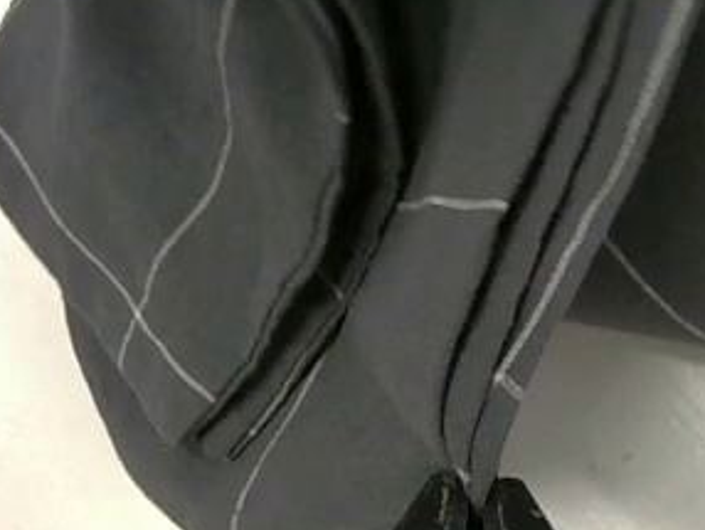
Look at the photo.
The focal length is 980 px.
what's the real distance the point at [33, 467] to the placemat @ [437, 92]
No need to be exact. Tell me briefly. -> 8 in or so.
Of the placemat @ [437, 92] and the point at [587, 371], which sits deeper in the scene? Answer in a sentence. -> The point at [587, 371] is further away.
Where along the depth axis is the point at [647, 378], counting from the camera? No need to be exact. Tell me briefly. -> About 9 in from the camera.
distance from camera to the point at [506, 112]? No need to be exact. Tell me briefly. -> Depth: 5 in.
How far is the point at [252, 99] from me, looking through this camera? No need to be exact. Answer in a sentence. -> I'd say 6 in.
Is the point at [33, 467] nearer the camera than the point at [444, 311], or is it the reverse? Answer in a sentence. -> It's the point at [444, 311].
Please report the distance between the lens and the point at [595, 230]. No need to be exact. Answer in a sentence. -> It's 5 in away.
